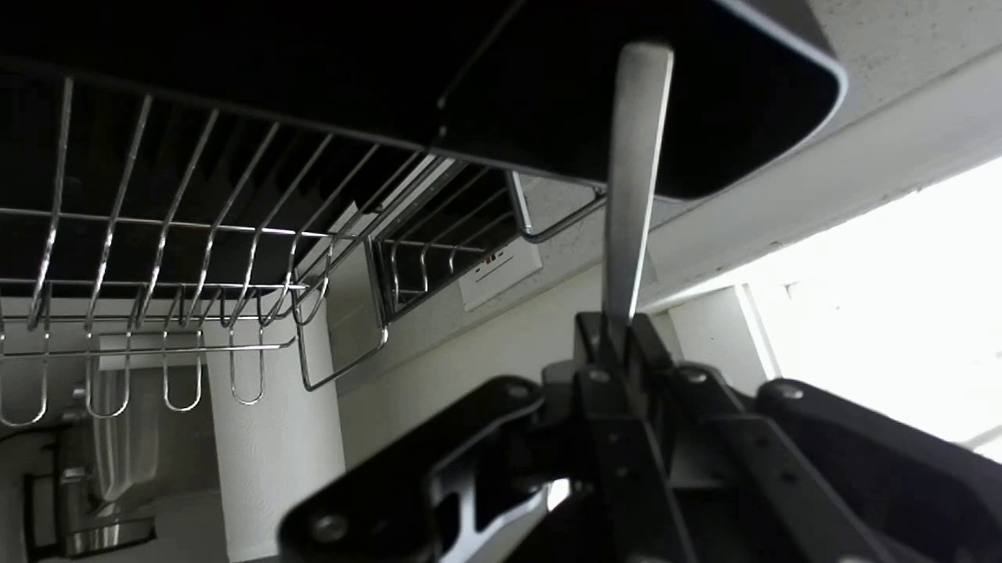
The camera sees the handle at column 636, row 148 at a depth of 13.2 centimeters.
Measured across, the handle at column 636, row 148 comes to 1.1 centimeters.
